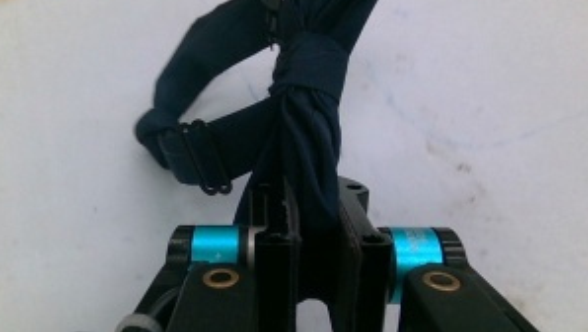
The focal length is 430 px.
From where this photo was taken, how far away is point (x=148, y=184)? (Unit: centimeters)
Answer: 17.4 cm
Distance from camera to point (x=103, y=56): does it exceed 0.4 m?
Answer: no
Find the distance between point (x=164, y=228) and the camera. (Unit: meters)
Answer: 0.162 m
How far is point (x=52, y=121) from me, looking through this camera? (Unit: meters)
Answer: 0.197 m
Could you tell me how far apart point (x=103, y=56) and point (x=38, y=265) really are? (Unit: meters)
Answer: 0.118 m
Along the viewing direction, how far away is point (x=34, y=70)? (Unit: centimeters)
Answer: 21.8 cm
